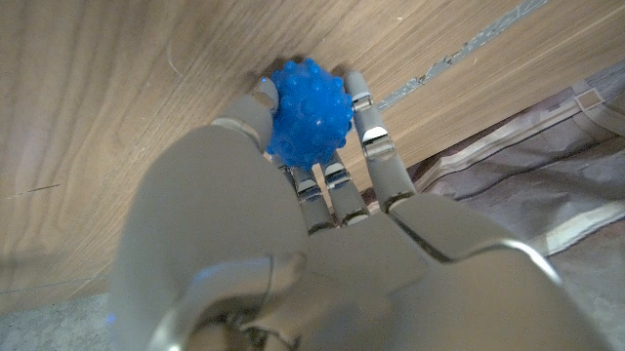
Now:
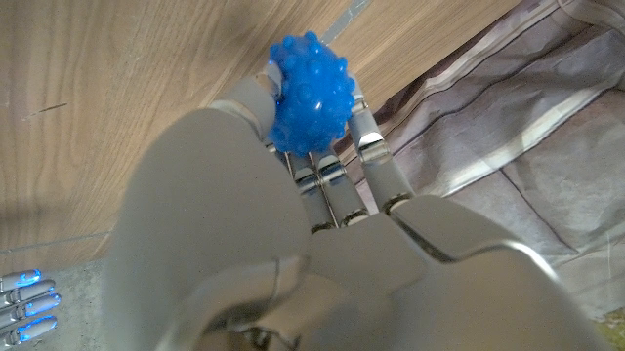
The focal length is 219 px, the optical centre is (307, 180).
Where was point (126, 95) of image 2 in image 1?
[126, 176]
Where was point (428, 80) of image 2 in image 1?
[442, 158]
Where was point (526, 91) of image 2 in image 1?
[550, 190]
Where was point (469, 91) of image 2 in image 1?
[486, 177]
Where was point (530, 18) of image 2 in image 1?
[551, 117]
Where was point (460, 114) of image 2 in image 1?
[476, 199]
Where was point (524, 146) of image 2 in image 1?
[550, 249]
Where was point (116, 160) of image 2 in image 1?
[108, 224]
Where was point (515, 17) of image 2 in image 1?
[534, 114]
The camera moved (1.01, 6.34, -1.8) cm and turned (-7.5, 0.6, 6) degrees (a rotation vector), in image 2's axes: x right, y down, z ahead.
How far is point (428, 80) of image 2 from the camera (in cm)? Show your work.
Same point in image 1: (442, 158)
Lens distortion: small, but non-square pixels can throw off triangulation
Estimated depth ≈ 44.0 cm
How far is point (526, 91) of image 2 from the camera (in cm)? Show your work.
Same point in image 1: (550, 190)
Lens distortion: small, but non-square pixels can throw off triangulation
Estimated depth ≈ 35.0 cm
